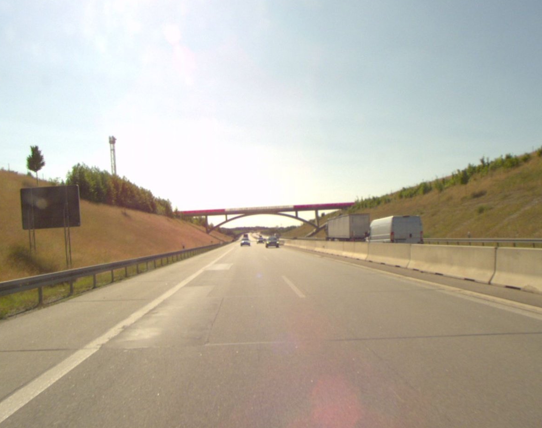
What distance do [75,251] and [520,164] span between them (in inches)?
2519

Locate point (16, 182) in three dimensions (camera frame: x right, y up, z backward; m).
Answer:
(-27.72, 3.31, -44.58)

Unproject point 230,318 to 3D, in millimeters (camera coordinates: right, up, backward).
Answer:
(-855, -2182, -8553)

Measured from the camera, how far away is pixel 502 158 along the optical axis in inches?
2749

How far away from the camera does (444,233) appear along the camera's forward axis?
23780mm

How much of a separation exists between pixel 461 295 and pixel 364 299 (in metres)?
2.50

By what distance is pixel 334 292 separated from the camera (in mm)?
11808

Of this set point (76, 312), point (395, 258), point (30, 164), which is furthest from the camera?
point (30, 164)

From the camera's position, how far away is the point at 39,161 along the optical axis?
5244 cm

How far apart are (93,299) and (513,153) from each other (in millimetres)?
74829

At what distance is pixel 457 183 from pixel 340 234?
34508mm

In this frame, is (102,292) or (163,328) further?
(102,292)

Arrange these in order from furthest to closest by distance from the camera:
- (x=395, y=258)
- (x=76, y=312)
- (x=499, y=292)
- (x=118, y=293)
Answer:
(x=395, y=258)
(x=118, y=293)
(x=499, y=292)
(x=76, y=312)

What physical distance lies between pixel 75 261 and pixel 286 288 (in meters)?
17.2

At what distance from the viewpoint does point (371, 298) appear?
10.5 meters

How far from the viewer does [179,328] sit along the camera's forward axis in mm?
7596

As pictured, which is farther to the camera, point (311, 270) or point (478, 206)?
point (478, 206)

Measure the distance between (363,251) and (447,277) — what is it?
1084 cm

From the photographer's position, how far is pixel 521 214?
44668 mm

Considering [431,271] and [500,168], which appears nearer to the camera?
[431,271]

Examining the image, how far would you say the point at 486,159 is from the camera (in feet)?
254

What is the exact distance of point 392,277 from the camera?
1548 cm

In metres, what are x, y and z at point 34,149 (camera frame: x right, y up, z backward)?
(-30.19, 8.07, -52.67)
